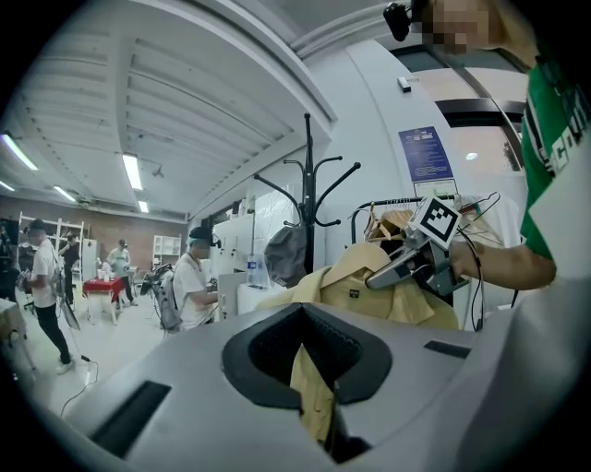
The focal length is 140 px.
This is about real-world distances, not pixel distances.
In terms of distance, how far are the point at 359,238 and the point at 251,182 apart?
1.828m

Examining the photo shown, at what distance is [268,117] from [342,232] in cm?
143.7

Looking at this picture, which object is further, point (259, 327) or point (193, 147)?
point (193, 147)

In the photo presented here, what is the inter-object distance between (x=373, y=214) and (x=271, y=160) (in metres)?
1.505

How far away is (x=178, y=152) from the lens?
5.008 feet

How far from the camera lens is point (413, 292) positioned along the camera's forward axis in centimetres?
19.5

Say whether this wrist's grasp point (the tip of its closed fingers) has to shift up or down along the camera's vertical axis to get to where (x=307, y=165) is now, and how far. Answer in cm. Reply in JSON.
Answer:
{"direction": "up", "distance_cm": 32.5}

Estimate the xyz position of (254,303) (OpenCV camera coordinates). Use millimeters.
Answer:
(-271, 434, 813)

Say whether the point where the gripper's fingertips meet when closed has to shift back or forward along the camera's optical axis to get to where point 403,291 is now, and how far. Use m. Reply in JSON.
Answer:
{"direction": "forward", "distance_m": 0.092}

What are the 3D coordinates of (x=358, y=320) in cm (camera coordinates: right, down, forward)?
(3.9, 5.4, 7.7)

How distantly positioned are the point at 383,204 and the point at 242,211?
1.177 metres

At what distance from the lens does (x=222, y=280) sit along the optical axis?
2.914 feet

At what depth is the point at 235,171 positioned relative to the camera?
2.279 metres

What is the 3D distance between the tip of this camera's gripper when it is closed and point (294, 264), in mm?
317

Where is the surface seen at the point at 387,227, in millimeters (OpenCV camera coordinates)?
(500, -46, 697)

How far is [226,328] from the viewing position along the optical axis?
0.066m

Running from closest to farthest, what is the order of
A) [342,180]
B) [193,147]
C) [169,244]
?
[342,180] → [193,147] → [169,244]

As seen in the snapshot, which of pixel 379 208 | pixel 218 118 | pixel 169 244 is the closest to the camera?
pixel 379 208

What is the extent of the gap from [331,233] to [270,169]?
1322 mm

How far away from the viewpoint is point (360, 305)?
0.783ft

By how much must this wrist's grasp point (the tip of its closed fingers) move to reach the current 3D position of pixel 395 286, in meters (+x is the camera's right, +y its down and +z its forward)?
(0.168, 0.038, 0.102)

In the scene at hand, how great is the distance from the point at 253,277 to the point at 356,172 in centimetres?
115.2

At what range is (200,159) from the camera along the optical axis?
5.890ft

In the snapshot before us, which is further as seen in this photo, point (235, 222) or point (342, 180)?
point (235, 222)

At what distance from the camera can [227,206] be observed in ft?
10.707

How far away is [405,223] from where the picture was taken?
0.576 metres
